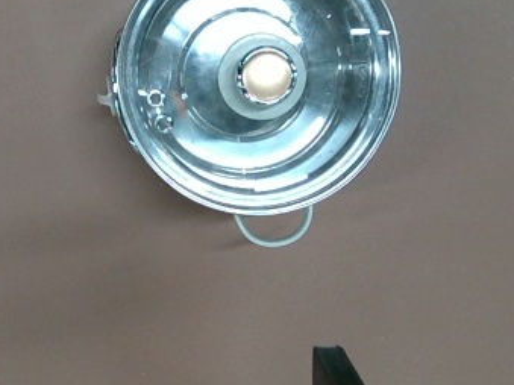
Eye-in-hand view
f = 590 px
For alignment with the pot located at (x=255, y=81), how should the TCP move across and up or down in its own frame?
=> 7.2cm right / 7.5cm up
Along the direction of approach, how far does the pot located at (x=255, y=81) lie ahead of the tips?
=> 29.8cm
